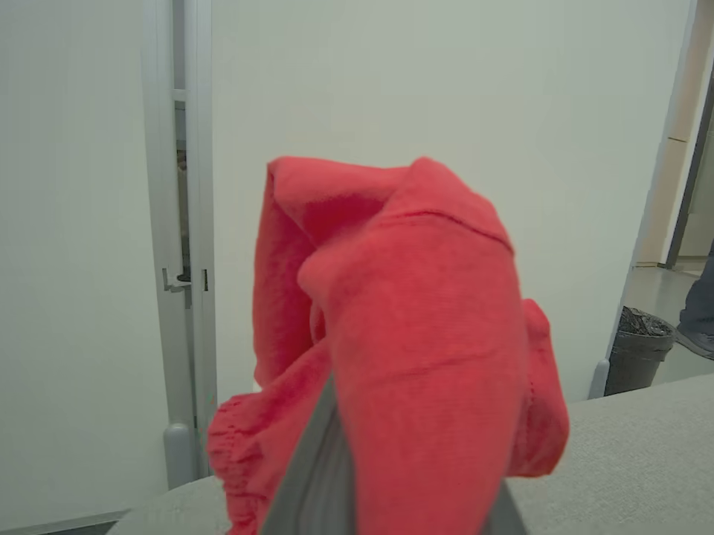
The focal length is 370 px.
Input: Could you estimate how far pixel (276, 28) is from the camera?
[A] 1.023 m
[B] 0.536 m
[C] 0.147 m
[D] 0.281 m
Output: [B] 0.536 m
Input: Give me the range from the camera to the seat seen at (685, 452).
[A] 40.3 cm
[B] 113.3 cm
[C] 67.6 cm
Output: [A] 40.3 cm
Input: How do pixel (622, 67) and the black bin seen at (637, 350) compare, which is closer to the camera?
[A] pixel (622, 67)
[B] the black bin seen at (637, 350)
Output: [A] pixel (622, 67)
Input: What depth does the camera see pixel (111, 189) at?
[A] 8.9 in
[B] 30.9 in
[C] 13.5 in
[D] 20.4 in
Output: [D] 20.4 in
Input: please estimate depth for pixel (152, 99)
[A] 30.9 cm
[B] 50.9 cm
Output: [B] 50.9 cm
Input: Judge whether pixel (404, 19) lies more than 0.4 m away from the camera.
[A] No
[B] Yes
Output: [B] Yes
